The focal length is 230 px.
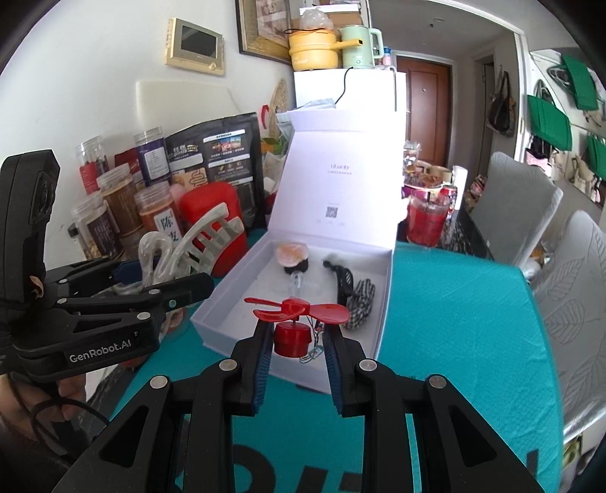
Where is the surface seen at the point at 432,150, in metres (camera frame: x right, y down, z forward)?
(2.218, -1.776, 3.070)

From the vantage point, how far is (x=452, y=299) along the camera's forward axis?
1.031 ft

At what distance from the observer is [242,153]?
16.87 inches

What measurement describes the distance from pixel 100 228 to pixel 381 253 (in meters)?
0.430

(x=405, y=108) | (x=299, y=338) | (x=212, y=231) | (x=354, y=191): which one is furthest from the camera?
(x=405, y=108)

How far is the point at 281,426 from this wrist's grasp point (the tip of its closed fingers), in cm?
16.4

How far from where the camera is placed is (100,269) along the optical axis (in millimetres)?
130

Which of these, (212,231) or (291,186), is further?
(291,186)

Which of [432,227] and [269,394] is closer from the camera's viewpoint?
[269,394]

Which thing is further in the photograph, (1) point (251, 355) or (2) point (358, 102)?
(2) point (358, 102)

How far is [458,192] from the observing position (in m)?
0.560

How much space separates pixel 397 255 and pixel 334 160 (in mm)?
212

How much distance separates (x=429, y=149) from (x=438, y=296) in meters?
3.838

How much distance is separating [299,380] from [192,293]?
16.9cm

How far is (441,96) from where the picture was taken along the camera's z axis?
2.459 m

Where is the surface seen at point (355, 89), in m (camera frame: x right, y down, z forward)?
(0.248, -0.731, 0.792)

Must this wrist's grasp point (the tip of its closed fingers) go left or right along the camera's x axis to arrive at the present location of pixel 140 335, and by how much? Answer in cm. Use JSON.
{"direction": "left", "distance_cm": 7.2}

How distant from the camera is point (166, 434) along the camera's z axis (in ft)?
0.153

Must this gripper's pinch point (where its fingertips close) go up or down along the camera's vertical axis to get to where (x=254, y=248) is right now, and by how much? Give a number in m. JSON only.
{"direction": "up", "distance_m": 0.053}

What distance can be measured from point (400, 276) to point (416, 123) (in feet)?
12.375

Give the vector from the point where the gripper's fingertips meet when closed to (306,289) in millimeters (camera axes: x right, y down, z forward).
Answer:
(13, 12, 240)

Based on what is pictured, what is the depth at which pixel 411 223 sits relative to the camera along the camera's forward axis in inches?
17.24

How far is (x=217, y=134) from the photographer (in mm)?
400

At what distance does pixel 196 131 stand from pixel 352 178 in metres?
0.318

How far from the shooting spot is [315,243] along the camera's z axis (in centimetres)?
39.7

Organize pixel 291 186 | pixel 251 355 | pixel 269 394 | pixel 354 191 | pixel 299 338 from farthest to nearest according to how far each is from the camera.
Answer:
pixel 291 186 → pixel 354 191 → pixel 269 394 → pixel 299 338 → pixel 251 355

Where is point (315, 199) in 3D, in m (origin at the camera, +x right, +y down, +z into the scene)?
(0.031, -0.103, 0.398)
